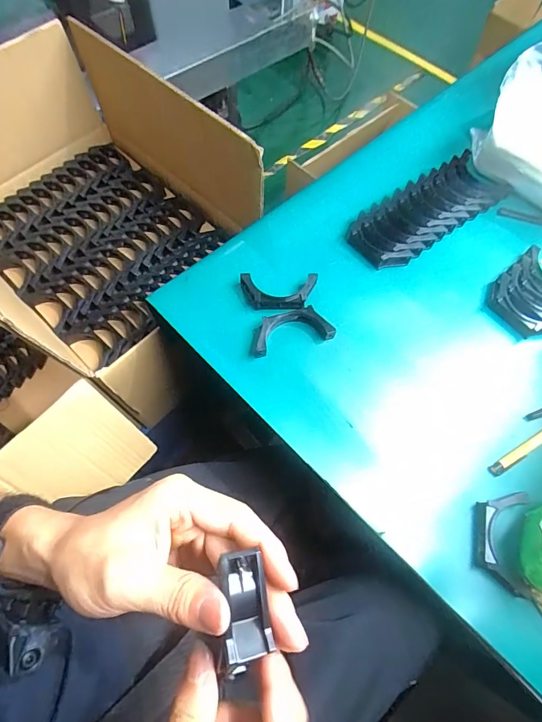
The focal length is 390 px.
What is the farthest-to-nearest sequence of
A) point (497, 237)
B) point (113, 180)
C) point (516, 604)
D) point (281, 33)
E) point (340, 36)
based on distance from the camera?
point (340, 36), point (281, 33), point (113, 180), point (497, 237), point (516, 604)

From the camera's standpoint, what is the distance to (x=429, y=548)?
0.381 metres

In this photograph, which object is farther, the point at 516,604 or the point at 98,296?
the point at 98,296

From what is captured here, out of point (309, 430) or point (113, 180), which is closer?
point (309, 430)

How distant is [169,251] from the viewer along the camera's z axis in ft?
2.030

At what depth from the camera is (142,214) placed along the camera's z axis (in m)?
0.642

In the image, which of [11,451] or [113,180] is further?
[113,180]

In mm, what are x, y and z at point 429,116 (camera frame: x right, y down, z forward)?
(254, -393, 633)

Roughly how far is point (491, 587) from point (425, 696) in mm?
557

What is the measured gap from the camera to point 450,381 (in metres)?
0.452

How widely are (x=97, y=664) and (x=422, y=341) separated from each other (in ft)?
1.511

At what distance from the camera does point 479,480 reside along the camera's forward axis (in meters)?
0.407

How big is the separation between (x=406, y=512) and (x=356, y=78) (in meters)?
2.072

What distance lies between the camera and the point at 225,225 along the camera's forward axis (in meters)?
0.665

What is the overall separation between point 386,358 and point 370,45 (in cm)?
205.9

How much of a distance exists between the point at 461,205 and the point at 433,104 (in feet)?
0.769

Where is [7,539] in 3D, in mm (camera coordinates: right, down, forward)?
(-160, 108, 239)

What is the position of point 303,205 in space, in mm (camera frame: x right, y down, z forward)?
(45, -213, 539)

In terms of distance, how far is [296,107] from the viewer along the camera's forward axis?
172.7cm

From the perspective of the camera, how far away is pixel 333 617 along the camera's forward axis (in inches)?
15.12

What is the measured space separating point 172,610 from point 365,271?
43.7 cm

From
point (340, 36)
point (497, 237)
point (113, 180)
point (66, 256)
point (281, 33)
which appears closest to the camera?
point (497, 237)

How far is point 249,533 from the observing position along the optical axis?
0.646 ft
